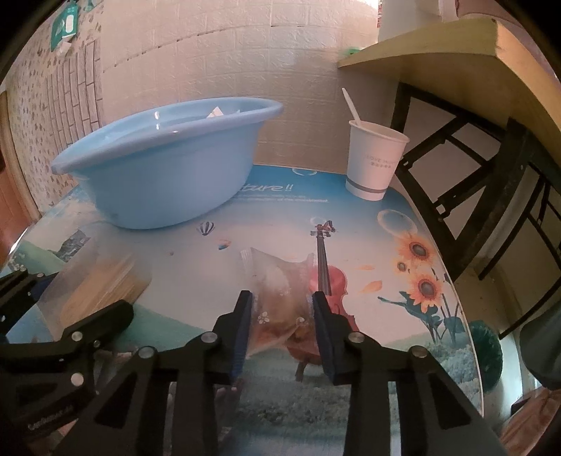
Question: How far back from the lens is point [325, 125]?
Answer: 567 mm

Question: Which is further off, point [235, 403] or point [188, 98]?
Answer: point [188, 98]

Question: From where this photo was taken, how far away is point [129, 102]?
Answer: 520 mm

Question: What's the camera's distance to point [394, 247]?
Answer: 178 mm

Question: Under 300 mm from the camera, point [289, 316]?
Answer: yes

